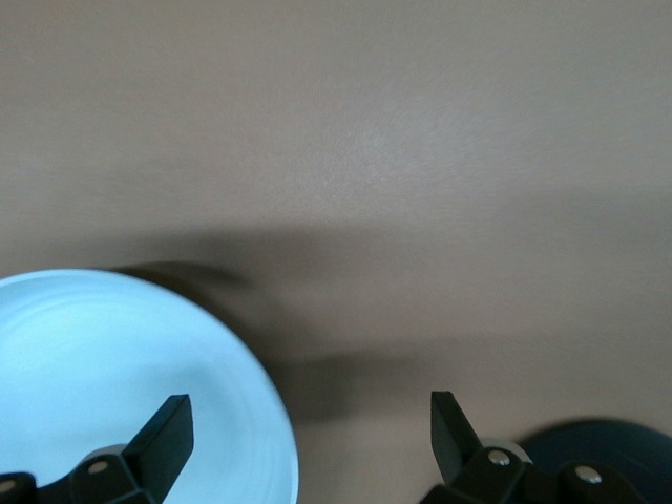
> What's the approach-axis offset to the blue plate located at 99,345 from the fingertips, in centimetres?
About 5.3 cm along the axis.
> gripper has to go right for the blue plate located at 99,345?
no
